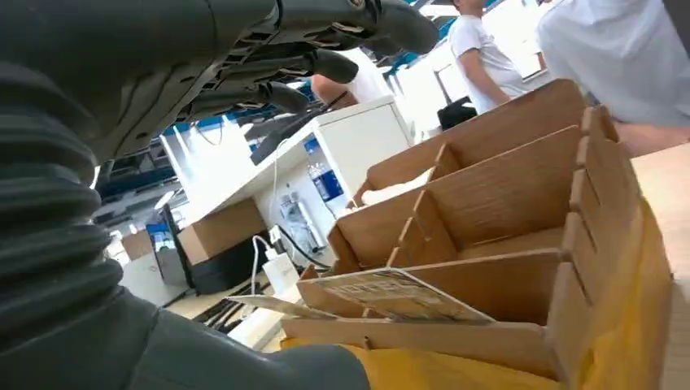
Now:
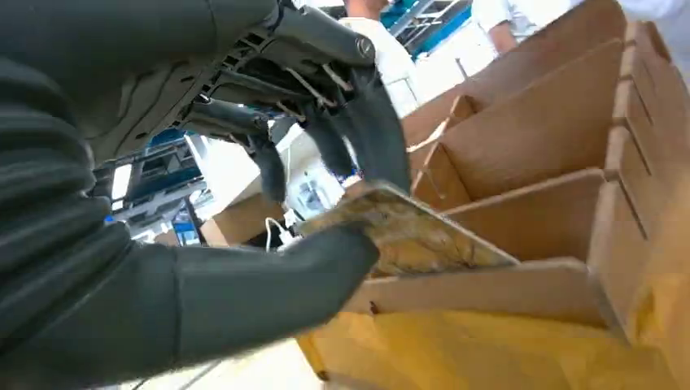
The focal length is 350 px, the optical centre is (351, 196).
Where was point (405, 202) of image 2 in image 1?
[411, 280]
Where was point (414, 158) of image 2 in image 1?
[403, 199]
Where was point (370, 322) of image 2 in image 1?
[364, 353]
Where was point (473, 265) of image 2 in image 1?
[457, 318]
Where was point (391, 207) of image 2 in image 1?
[398, 281]
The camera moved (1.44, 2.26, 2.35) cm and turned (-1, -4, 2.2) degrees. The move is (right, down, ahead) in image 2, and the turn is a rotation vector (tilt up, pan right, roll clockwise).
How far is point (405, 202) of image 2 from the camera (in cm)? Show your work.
In image 1: (411, 280)
Lens distortion: small
Corrected for the turn = (411, 280) rotated by (1, 4, -2.2) degrees = (439, 272)
Shift in y = 272 - 202 = 70 px
Pixels from centre = 272 - 196 = 76 px
Depth = (focal length * move down - pixels from centre * move ahead) / shift = (350 * 2.26 - 76 * 2.35) / 70 = (791 - 178.6) / 70 = 612.4 / 70 = 8.7 cm
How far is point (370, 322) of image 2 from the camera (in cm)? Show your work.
In image 1: (364, 353)
Lens distortion: small
Corrected for the turn = (364, 353) rotated by (1, 4, -2.2) degrees = (394, 345)
Shift in x = 394 - 370 = 24 px
Pixels from centre = 394 - 351 = 43 px
Depth = (focal length * move right - pixels from centre * move ahead) / shift = (350 * 1.44 - 43 * 2.35) / 24 = (504 - 101.05) / 24 = 402.95 / 24 = 16.8 cm
